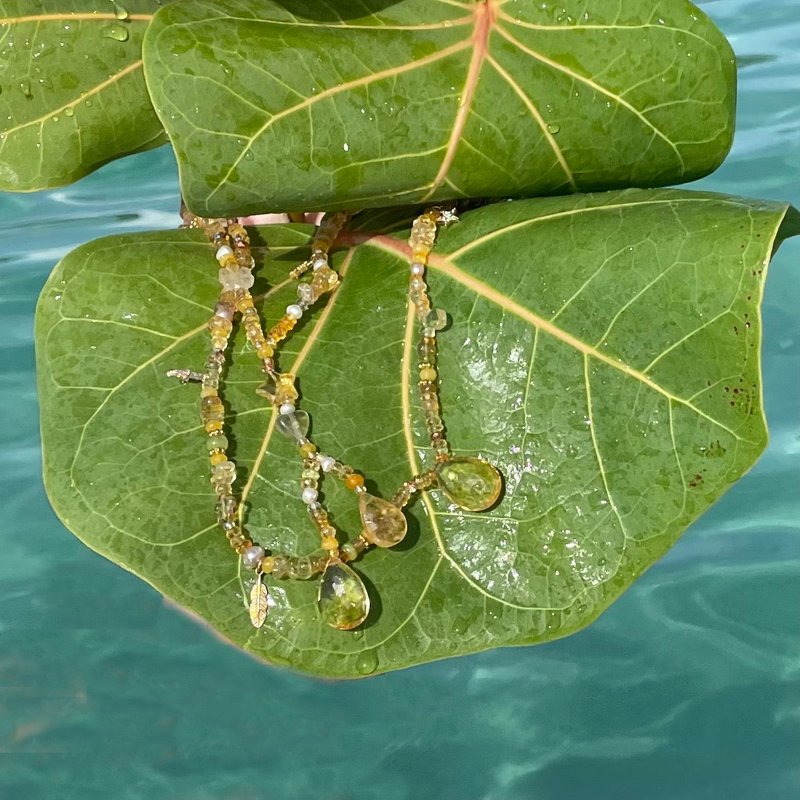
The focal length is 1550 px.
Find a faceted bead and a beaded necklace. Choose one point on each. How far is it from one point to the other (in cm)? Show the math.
Faceted bead: pixel (341, 597), depth ≈ 36.7 cm
Beaded necklace: pixel (295, 422), depth ≈ 38.1 cm
Difference across the image ≈ 4.3 cm
Depth difference = 38.1 − 36.7 = 1.4 cm
Total distance = √(difference across the image² + depth difference²) = √(4.3² + 1.4²) = 4.5 cm
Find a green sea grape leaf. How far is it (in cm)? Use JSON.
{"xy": [523, 391], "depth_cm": 37.9}
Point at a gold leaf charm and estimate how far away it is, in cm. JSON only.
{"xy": [258, 603], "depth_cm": 37.4}
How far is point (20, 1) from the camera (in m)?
0.406
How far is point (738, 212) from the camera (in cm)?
36.5
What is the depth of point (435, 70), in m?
0.368
